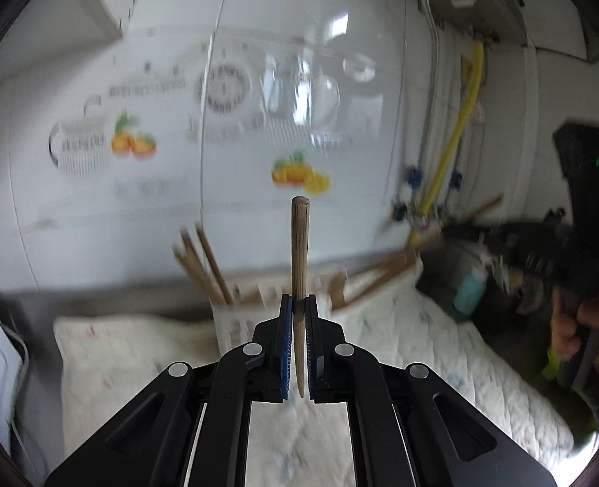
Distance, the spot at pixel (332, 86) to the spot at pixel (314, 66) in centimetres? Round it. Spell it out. four centimetres
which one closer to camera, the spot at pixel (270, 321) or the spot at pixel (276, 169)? the spot at pixel (270, 321)
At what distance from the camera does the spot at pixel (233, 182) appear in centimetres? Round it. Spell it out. thirty-one centimetres
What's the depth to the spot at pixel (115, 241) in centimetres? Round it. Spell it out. twenty-seven centimetres
